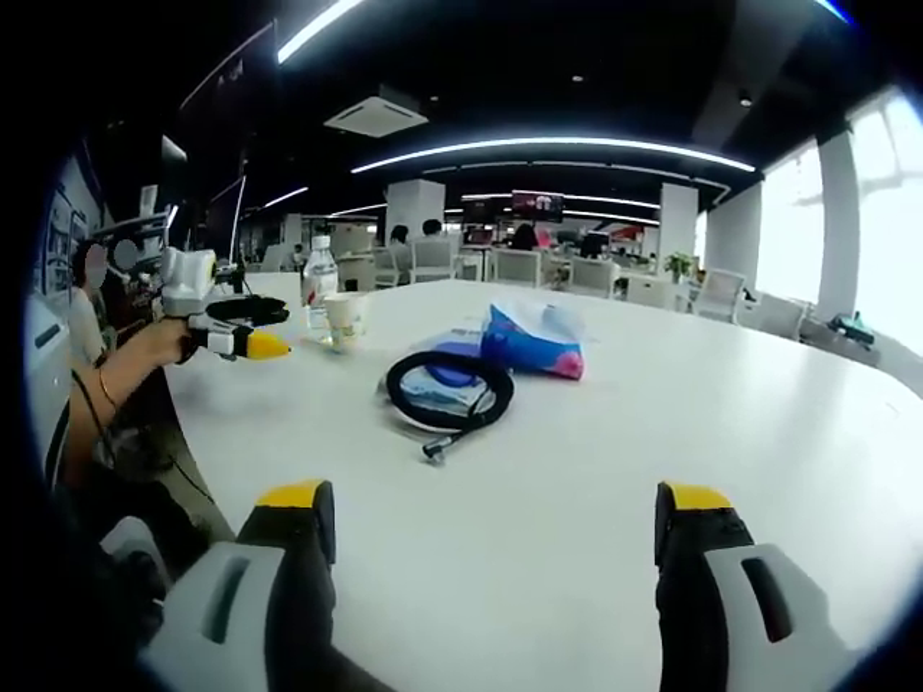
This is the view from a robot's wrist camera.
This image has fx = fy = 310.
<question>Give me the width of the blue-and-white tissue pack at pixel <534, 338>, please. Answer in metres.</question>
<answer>Roughly 0.09 m.</answer>
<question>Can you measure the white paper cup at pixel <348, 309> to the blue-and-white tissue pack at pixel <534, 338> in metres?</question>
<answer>Roughly 0.27 m.</answer>
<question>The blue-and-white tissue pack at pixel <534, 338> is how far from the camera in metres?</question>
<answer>Roughly 0.38 m.</answer>
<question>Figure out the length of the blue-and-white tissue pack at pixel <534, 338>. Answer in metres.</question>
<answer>Roughly 0.13 m.</answer>
